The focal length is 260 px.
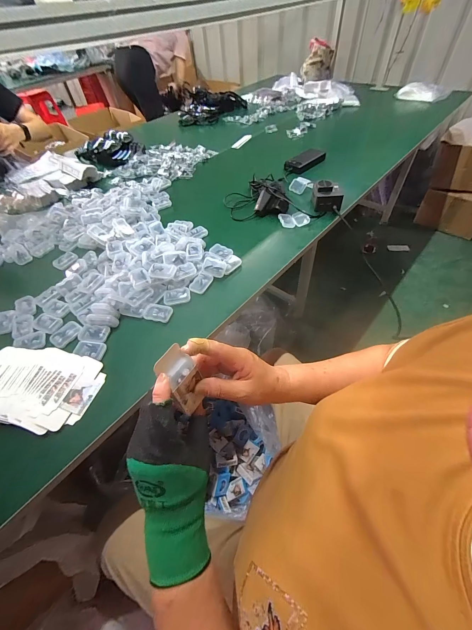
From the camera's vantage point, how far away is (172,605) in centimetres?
24.0

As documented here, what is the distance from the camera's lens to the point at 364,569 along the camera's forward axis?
0.513ft

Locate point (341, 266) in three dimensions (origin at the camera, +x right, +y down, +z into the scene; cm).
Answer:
(62.7, -28.7, 154.9)

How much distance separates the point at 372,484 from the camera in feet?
0.611

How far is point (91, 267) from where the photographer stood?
62.3 cm

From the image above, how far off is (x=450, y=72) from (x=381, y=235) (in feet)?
2.913

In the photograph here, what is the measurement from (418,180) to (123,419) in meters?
2.357

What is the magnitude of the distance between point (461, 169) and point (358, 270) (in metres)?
0.774

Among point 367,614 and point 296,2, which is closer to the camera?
point 367,614

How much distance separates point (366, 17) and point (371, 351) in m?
1.688

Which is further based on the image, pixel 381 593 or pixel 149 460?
pixel 149 460

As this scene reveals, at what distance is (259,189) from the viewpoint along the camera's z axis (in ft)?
2.549

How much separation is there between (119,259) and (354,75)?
1748mm

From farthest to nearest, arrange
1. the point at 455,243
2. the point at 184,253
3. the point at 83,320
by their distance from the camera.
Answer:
the point at 455,243
the point at 184,253
the point at 83,320

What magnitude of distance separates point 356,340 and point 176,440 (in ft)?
3.873

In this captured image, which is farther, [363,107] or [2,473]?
[363,107]

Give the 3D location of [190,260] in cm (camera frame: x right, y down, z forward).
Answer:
(-10.5, -12.5, 59.9)

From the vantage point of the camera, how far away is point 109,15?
0.507 meters

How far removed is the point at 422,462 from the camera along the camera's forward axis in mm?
171

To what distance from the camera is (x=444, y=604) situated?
12.2 cm

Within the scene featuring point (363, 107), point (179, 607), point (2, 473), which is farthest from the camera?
point (363, 107)

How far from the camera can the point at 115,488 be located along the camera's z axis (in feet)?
2.055

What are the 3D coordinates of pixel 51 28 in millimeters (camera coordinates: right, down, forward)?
(-333, -516, 468)
